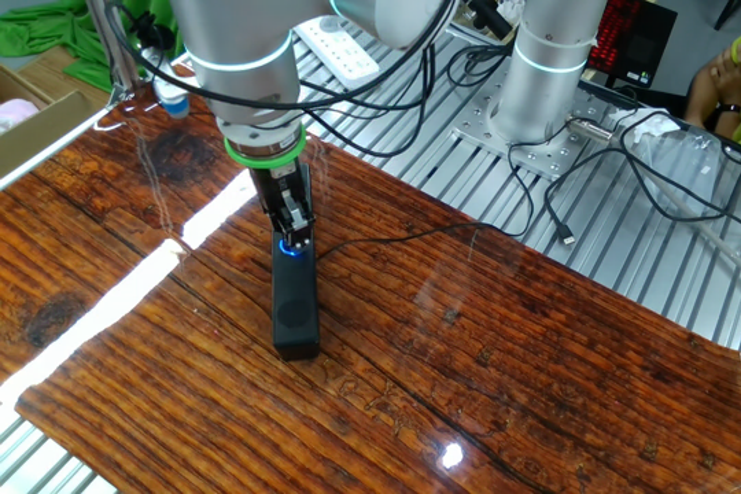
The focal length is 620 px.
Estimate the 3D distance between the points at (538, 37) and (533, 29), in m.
0.015
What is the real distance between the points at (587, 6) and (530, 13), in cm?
9.2
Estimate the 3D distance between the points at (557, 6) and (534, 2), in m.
0.045
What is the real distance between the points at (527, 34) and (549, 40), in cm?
4.1
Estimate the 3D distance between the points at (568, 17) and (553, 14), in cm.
2.3
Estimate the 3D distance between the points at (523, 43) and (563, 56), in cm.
7.0
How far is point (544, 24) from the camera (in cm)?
95.7
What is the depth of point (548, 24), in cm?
95.4
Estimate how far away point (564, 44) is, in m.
0.973
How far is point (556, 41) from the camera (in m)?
0.970
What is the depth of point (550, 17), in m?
0.944
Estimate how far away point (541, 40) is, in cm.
97.8
